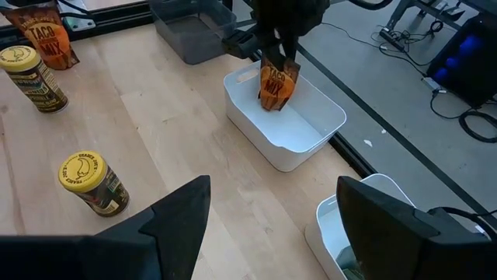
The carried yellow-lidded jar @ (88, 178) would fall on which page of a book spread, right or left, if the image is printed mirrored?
Right.

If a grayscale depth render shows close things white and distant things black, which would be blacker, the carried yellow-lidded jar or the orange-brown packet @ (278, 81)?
The orange-brown packet.

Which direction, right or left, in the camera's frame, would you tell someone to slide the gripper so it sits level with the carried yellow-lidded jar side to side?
Left.

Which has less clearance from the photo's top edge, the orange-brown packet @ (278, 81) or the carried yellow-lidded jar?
The orange-brown packet.

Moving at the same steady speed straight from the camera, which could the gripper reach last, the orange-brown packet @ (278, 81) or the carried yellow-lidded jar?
The orange-brown packet.

